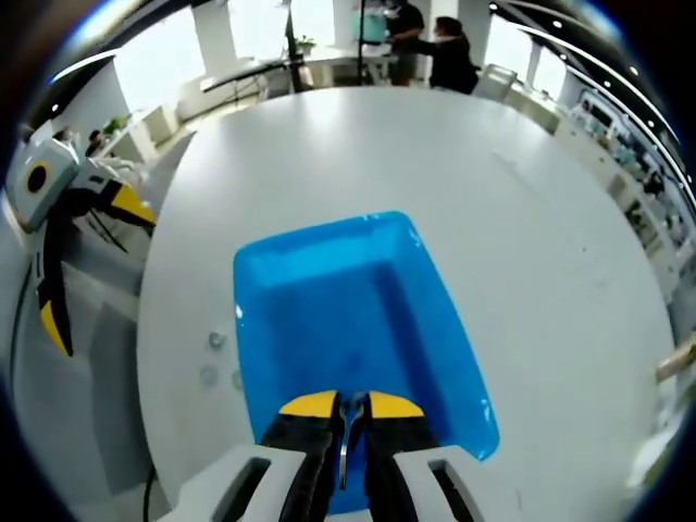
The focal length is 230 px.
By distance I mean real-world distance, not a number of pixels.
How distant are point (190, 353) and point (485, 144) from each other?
21.91 inches

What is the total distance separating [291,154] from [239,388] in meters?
0.305

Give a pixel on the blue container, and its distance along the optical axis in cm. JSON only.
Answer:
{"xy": [359, 317], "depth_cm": 17.7}

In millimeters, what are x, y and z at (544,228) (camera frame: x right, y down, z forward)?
(273, -69, 235)

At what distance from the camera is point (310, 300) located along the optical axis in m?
0.182

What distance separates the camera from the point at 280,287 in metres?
0.182

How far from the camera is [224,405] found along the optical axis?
0.143m

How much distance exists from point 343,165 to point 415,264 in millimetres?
190

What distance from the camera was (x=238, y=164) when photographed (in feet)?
0.964

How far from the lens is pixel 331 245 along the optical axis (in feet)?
0.524

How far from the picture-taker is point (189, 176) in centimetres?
29.2

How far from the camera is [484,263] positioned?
8.09 inches

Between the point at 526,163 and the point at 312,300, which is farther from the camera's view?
the point at 526,163

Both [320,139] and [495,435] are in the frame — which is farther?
[320,139]

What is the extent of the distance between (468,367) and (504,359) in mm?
78

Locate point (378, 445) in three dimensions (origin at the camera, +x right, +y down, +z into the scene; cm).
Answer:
(0.9, 5.4, 6.0)

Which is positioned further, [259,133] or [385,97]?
[385,97]

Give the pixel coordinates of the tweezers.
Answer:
(345, 444)

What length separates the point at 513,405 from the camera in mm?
139
